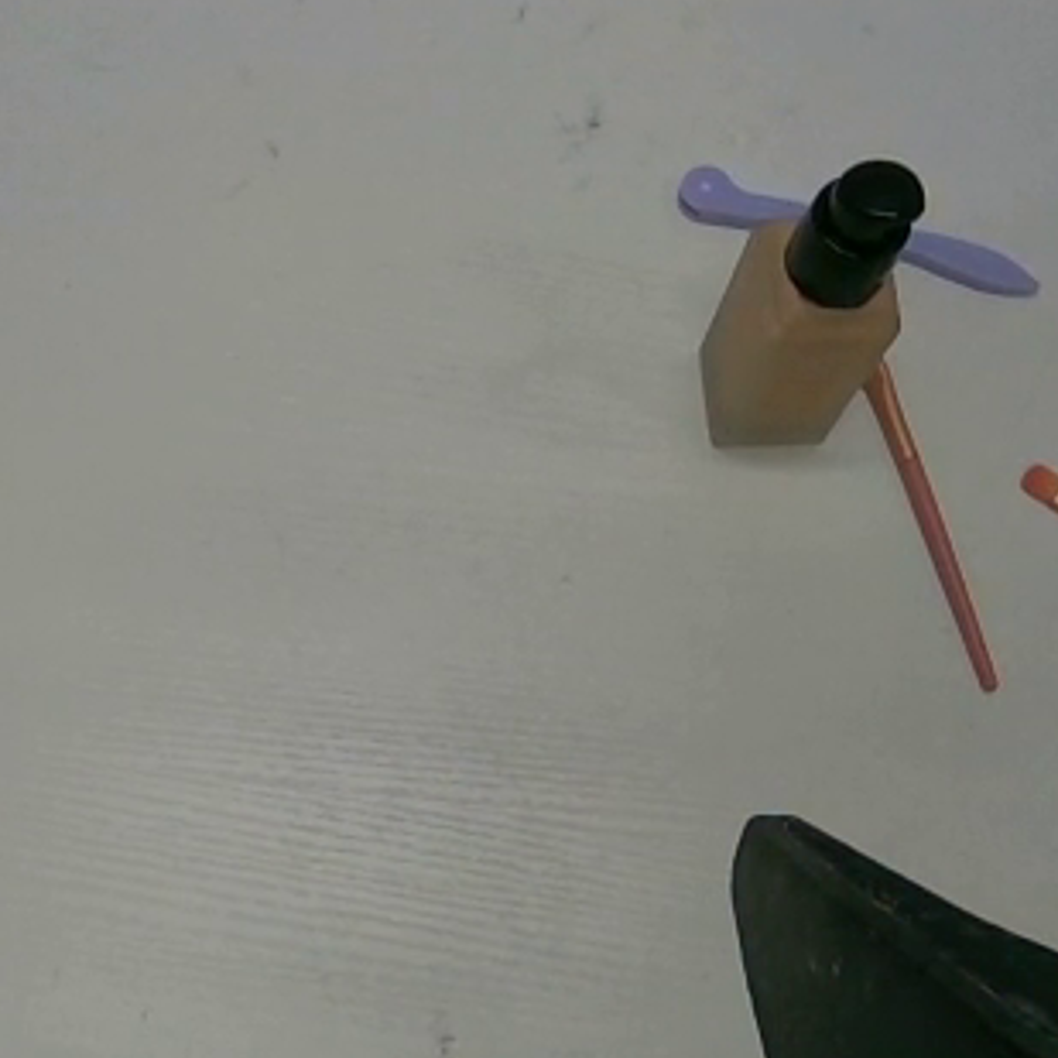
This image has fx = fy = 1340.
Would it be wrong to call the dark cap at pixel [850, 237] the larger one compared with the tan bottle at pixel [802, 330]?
Yes
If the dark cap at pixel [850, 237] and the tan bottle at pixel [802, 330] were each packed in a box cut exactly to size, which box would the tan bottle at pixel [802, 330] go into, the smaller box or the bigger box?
The bigger box
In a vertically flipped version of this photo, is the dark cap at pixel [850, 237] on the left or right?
Right
